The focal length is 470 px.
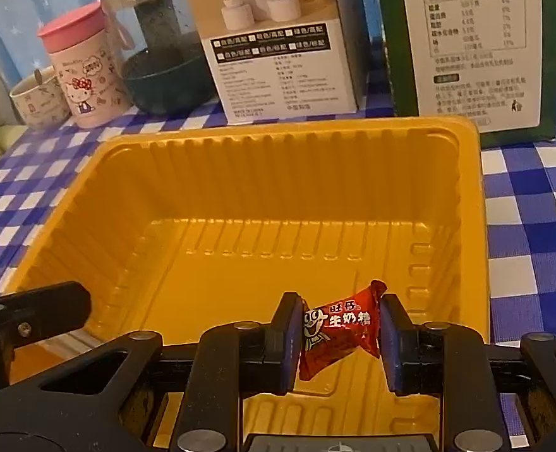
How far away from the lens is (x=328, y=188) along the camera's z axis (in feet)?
0.969

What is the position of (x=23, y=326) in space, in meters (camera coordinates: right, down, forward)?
(-0.091, 0.036, 0.147)

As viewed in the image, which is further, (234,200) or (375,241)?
(234,200)

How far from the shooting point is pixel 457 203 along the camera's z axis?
0.714ft

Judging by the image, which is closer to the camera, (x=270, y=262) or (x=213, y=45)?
(x=270, y=262)

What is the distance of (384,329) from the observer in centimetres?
11.8

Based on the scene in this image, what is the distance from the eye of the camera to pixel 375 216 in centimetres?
29.7

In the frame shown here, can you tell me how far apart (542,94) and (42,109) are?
0.578 m

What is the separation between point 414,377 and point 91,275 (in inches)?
10.71

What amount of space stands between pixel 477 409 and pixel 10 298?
0.495ft

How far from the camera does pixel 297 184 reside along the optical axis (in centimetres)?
30.1

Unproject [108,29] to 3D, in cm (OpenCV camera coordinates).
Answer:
(-21.1, -23.0, 51.0)

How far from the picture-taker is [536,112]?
30.1 centimetres

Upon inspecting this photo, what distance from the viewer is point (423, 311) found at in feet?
0.807

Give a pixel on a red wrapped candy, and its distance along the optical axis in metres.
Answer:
[340,332], 0.133 metres

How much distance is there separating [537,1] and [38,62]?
3.842ft

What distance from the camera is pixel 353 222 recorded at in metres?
0.305

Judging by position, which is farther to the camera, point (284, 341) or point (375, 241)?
point (375, 241)
